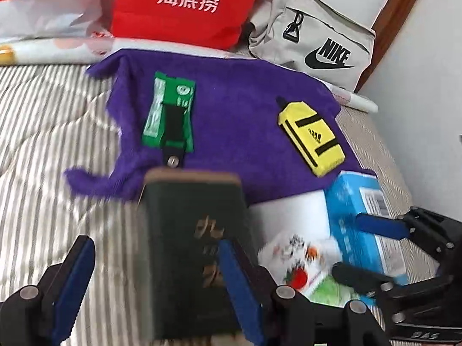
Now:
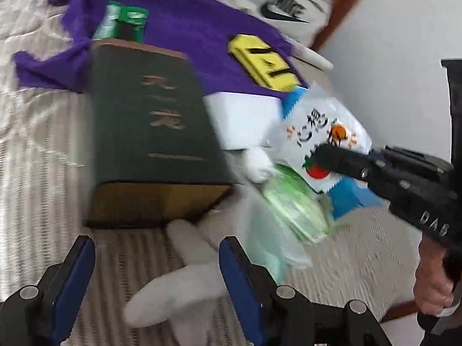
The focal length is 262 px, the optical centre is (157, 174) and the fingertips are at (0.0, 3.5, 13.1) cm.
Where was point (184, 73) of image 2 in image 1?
[234, 205]
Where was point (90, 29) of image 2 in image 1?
[138, 121]
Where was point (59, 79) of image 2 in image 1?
[113, 196]
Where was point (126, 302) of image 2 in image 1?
out of view
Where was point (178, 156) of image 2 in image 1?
[223, 312]
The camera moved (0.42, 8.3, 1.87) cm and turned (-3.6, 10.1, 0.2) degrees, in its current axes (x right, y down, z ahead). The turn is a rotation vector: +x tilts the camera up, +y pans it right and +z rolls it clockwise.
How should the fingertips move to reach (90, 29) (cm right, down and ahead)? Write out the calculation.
In image 1: (138, 121)
Lens distortion: too large to triangulate
Estimated depth ≈ 24.1 cm
Right of the camera ≈ -7.0 cm
Down from the camera ≈ -15.4 cm
From the fingertips = (right, down, depth) - fingertips = (-7.0, -15.4, 24.1) - (0.0, 3.5, 13.1) = (-7.0, -18.9, 11.0) cm
Would closing now pinch that exact spot? no
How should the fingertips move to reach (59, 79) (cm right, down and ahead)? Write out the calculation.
In image 1: (113, 196)
Lens distortion: too large to triangulate
Estimated depth ≈ 19.5 cm
Right of the camera ≈ -8.1 cm
Down from the camera ≈ -7.9 cm
From the fingertips = (right, down, depth) - fingertips = (-8.1, -7.9, 19.5) - (0.0, 3.5, 13.1) = (-8.1, -11.4, 6.4) cm
Would closing now pinch that exact spot? no
